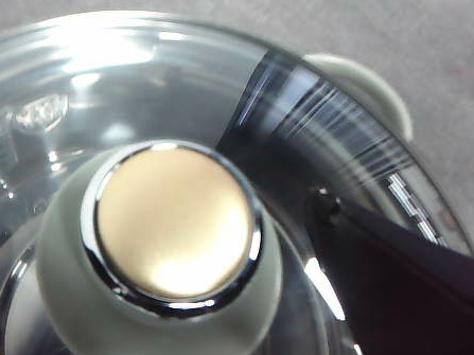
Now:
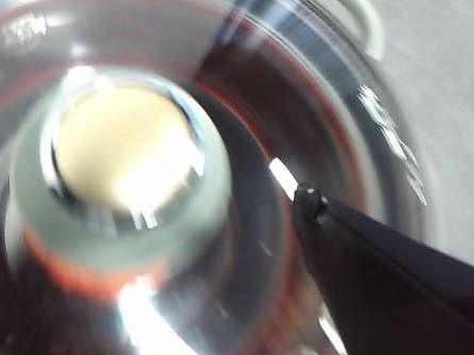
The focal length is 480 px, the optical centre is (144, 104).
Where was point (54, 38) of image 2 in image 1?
[73, 118]
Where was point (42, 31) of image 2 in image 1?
[63, 109]
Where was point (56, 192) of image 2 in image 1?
[96, 267]
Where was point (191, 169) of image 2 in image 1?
[248, 243]
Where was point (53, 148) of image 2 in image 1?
[95, 215]
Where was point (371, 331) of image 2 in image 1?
on the gripper
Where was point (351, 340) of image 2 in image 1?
on the gripper
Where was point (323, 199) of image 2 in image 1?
on the gripper
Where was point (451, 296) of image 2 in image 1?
on the gripper
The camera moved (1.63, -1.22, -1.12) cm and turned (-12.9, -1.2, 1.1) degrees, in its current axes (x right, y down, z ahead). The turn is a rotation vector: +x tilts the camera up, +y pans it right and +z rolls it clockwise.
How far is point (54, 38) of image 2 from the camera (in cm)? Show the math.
Match in image 1: (73, 118)
Lens distortion: small
Corrected for the turn = (73, 118) rotated by (12.9, 1.2, -1.1) degrees = (81, 10)
Parallax in y = 10 − 38 = -28 px
Pixels from centre = 10 − 104 = -94 px
Depth = (focal length × move down − pixels from centre × move ahead) / parallax = (480 × (-1.22) − (-94) × (-1.12)) / (-28) = (-585.6 − 105.28) / (-28) = -690.88 / (-28) = 24.7 cm
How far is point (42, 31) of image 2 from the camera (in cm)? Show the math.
Match in image 1: (63, 109)
Lens distortion: small
Corrected for the turn = (63, 109) rotated by (12.9, 1.2, -1.1) degrees = (71, 1)
Parallax in y = 1 − 31 = -30 px
Pixels from centre = 1 − 104 = -103 px
Depth = (focal length × move down − pixels from centre × move ahead) / parallax = (480 × (-1.22) − (-103) × (-1.12)) / (-30) = (-585.6 − 115.36) / (-30) = -700.96 / (-30) = 23.4 cm
